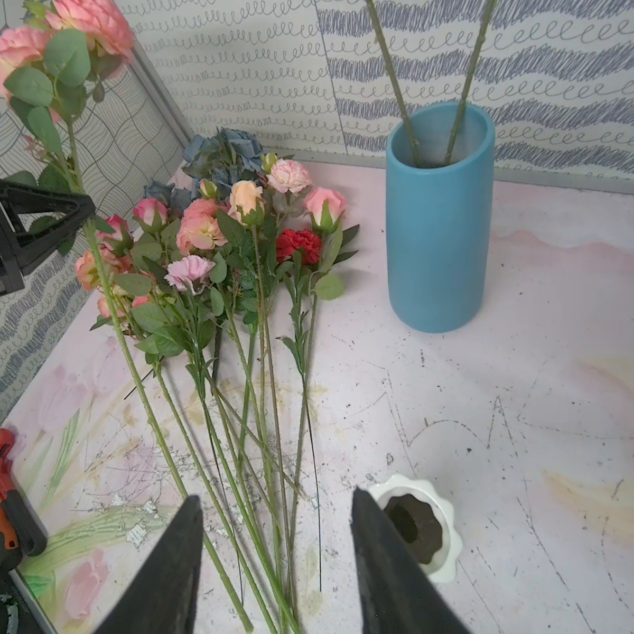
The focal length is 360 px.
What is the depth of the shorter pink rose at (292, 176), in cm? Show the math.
Actual size ≈ 5.8 cm
Edges: (269, 175), (310, 177)
Size in the image = √((310 − 269)² + (177 − 175)²) = 41 px
Depth = focal length × actual size ÷ size in the image = 360 × 5.8 ÷ 41 = 50.9 cm
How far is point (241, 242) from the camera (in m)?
0.471
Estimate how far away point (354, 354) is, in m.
0.432
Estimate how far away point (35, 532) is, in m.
0.470
